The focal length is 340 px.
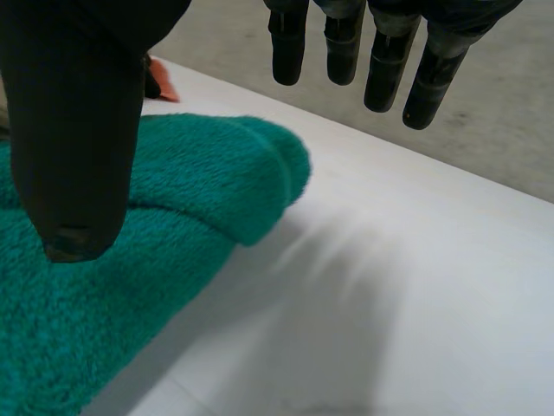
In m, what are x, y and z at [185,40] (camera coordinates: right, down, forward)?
(-0.198, -0.369, 0.760)

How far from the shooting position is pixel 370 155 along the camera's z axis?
493mm

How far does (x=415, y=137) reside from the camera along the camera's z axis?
575 mm

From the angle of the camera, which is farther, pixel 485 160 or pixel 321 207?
pixel 485 160

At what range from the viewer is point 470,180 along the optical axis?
19.91 inches

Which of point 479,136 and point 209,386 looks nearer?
point 209,386

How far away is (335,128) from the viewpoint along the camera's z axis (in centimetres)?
58.0

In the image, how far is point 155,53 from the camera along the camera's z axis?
32.18 inches

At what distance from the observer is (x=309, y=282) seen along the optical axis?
21.9 centimetres

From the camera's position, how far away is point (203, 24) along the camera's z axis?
28.40 inches

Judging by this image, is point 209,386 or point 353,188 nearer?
point 209,386

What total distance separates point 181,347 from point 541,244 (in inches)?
14.92

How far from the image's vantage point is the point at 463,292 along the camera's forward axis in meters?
0.247

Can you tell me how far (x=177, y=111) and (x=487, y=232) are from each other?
0.404m

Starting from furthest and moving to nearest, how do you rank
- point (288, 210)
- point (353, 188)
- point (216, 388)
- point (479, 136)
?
point (479, 136), point (353, 188), point (288, 210), point (216, 388)

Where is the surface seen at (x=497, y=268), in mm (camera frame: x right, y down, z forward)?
(191, 54, 288)

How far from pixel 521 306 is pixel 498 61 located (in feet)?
1.289

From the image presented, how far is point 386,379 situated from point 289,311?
0.060 meters

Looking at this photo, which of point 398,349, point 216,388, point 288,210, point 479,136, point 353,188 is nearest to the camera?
point 216,388

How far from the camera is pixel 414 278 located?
248 millimetres

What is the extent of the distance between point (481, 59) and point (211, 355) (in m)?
0.551

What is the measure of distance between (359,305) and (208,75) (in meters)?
0.671

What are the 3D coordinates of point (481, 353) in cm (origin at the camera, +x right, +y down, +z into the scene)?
(12.2, 8.7, 19.8)
